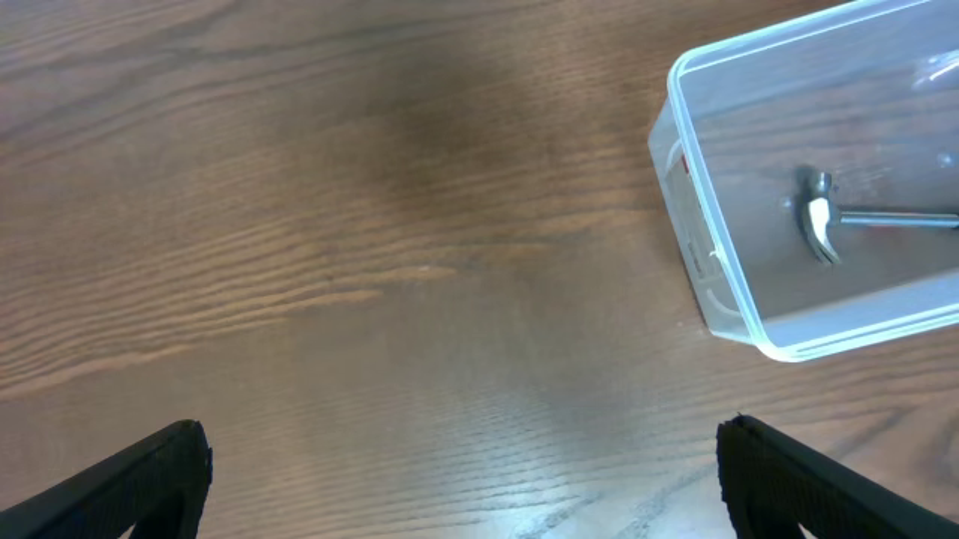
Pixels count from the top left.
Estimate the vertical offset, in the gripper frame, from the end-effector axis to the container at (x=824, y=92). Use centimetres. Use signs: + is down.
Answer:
-3
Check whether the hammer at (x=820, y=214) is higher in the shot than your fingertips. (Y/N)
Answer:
Y
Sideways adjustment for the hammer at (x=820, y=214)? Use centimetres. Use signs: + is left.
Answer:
-25
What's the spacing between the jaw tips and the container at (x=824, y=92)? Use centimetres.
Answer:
42
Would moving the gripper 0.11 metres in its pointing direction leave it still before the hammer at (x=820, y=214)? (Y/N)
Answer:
Y
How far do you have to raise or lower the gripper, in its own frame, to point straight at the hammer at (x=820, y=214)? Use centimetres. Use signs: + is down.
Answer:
5
